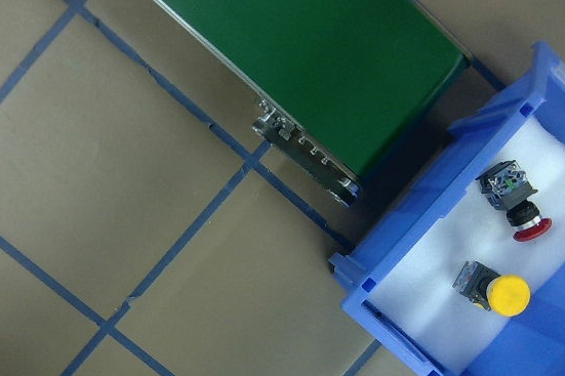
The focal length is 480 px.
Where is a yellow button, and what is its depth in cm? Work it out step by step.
Location: (509, 292)
Edges: (487, 295), (529, 295)
Size in the image = 529 - 487 = 42 px
Physical size ≈ 3.8 cm
Depth = focal length * physical size / size in the image = 480 * 3.8 / 42 = 43.4 cm
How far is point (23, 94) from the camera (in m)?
0.497
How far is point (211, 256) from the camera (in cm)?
52.4
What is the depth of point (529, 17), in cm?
51.2
